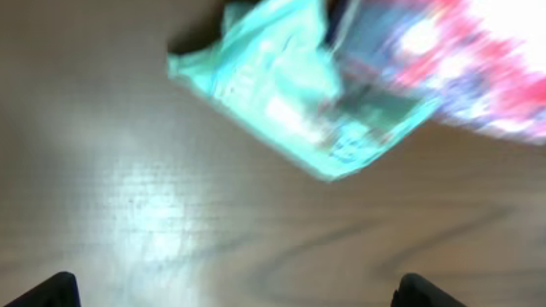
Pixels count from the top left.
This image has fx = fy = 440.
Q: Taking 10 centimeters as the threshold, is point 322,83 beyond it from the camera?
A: yes
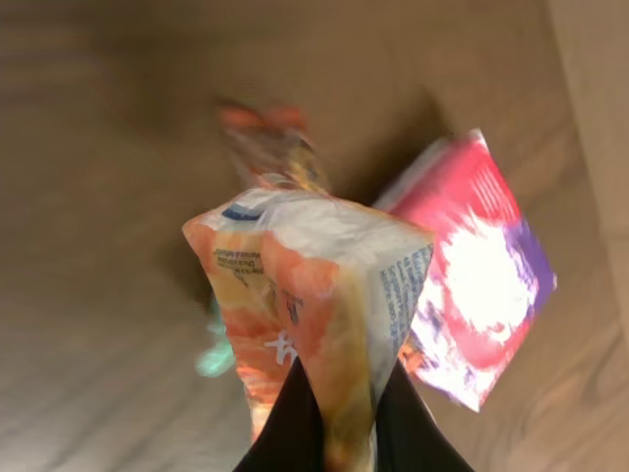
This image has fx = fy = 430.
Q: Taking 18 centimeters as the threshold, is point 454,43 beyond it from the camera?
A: yes
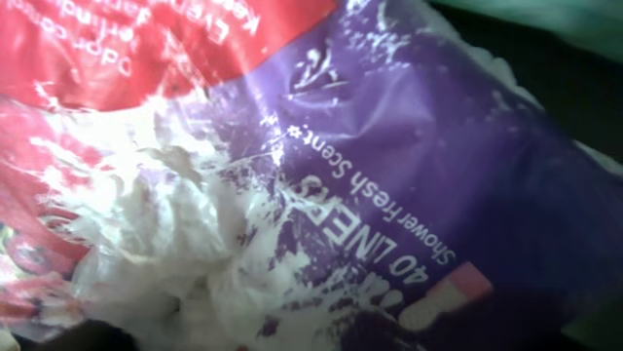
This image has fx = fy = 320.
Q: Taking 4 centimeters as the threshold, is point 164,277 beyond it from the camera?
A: yes
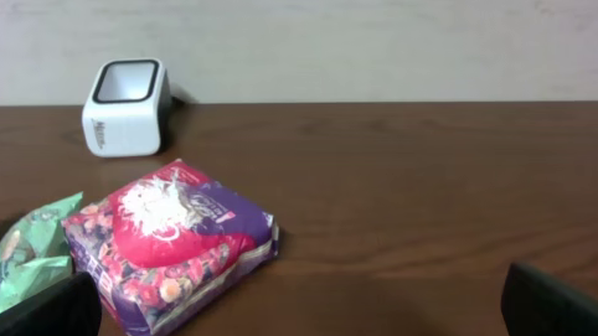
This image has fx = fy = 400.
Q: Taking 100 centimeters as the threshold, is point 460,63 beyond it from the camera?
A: no
